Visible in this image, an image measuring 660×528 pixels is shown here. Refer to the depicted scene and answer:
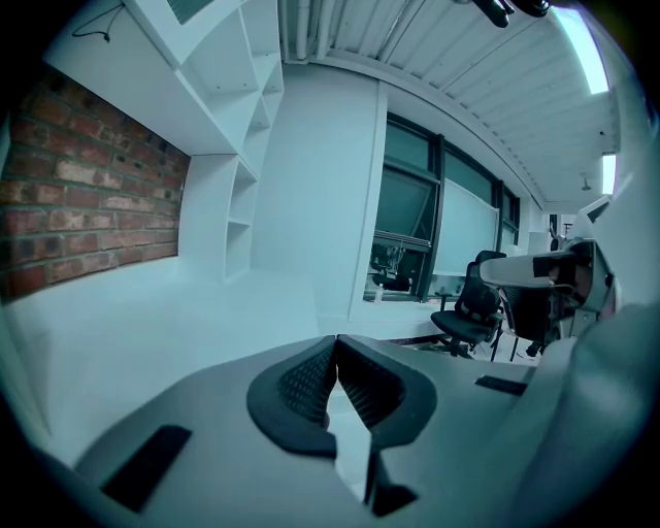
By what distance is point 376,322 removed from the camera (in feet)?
4.275

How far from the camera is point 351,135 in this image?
3.371 feet

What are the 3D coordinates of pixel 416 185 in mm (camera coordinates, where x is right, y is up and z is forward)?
(943, 875, 1529)

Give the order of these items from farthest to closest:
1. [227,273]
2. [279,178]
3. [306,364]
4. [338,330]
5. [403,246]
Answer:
[403,246] → [338,330] → [279,178] → [227,273] → [306,364]

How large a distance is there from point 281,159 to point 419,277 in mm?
1842

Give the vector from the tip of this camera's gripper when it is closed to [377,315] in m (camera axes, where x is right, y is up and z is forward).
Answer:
(0.413, -0.435, 1.259)

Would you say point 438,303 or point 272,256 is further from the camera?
point 438,303

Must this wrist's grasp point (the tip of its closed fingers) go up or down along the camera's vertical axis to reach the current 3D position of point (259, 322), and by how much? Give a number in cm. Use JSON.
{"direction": "down", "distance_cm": 9.2}

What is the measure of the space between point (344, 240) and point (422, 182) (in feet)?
4.094

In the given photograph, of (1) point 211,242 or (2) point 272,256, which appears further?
(2) point 272,256

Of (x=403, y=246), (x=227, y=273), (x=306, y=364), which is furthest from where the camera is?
(x=403, y=246)

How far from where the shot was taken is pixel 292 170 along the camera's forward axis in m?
0.991

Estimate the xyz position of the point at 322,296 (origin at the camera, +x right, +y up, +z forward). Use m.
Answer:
(-0.080, -0.267, 1.198)

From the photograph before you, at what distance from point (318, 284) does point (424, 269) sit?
128.8 cm

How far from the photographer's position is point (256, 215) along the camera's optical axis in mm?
991

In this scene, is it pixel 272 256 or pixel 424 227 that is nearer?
pixel 272 256

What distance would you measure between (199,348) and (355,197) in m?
1.196

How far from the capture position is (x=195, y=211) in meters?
0.461

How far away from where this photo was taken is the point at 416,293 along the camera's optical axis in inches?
68.63

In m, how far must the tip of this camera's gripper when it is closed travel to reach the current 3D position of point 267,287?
0.546

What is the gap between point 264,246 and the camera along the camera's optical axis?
1.042 metres

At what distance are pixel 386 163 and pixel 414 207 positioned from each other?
58.3 centimetres

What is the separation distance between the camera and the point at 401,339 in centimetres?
139.2

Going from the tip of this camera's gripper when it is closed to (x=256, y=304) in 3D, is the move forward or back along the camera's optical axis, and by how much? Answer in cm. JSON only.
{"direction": "forward", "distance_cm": 31.7}

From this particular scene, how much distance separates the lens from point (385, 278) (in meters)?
1.675

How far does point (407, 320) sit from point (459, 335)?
491 mm

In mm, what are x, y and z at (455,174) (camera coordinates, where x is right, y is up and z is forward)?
(1624, 1163, 1580)
